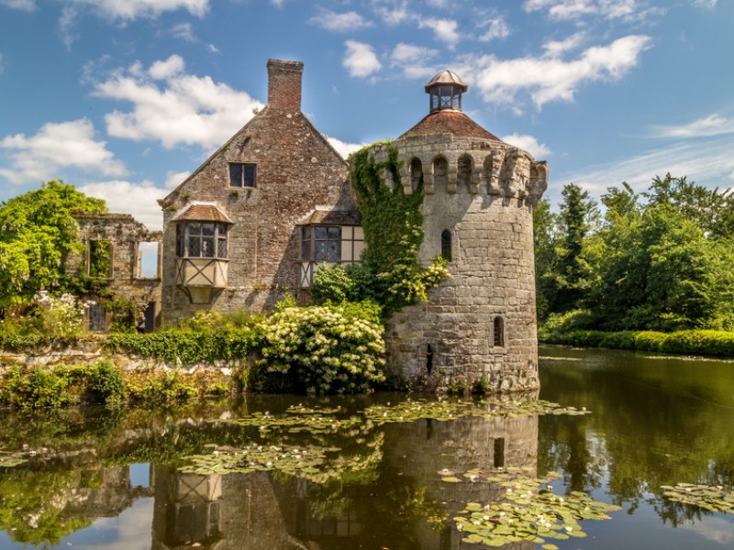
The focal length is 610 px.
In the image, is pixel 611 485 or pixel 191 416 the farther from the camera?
pixel 191 416

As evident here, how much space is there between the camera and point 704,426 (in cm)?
1280

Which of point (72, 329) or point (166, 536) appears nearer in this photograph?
point (166, 536)

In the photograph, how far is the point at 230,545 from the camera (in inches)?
269

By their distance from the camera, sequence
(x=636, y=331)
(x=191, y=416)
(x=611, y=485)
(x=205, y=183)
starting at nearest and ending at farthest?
(x=611, y=485) → (x=191, y=416) → (x=205, y=183) → (x=636, y=331)

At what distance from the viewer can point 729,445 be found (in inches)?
441

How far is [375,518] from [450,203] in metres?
10.8

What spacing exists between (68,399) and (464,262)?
10498mm

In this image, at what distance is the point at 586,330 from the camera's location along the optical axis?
40750 mm

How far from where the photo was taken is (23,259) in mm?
18672

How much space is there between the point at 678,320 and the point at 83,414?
31.5 metres

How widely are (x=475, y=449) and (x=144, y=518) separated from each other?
18.3 feet

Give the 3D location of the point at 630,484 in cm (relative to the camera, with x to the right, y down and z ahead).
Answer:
(383, 305, 893)

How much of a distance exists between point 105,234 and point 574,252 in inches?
1332

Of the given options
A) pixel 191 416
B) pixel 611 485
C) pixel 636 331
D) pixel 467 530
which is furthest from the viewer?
pixel 636 331

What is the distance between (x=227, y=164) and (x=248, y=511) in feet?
49.8

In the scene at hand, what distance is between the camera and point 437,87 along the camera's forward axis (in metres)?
19.8

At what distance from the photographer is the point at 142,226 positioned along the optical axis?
23.9m

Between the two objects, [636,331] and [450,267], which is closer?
[450,267]

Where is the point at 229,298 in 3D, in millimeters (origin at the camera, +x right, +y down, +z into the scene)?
(-4586, 782, 20547)

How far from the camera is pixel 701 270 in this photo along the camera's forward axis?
115 ft

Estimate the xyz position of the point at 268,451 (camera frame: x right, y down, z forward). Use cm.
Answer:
(-164, 294, 1023)

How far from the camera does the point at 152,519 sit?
7.72 meters
